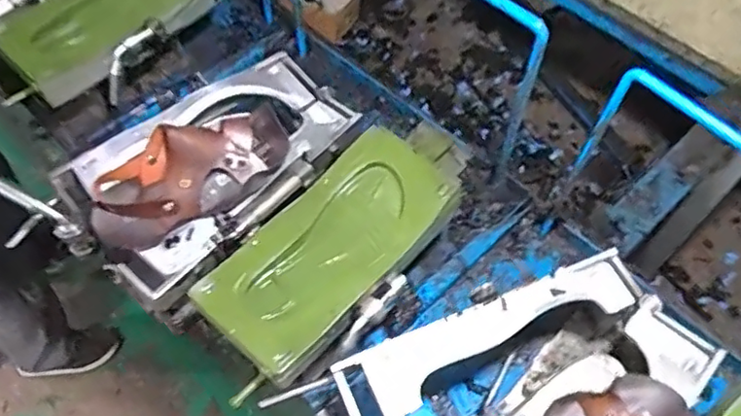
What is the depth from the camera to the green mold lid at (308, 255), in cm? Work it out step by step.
Edge pixels: (231, 344), (423, 152)
Actual span across the view ≈ 36.9 cm
Span in the image = √((423 - 231)² + (344 - 152)²) = 272 px
Focal length ≈ 610 px
Depth = focal length · actual span / span in the image = 610 · 36.9 / 272 = 82.8 cm
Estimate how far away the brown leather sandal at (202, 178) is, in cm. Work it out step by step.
Edge pixels: (89, 227), (287, 132)
Actual span across the view ≈ 30.0 cm
Span in the image = √((287 - 89)² + (227 - 132)²) = 220 px
Depth = focal length · actual span / span in the image = 610 · 30.0 / 220 = 83.2 cm
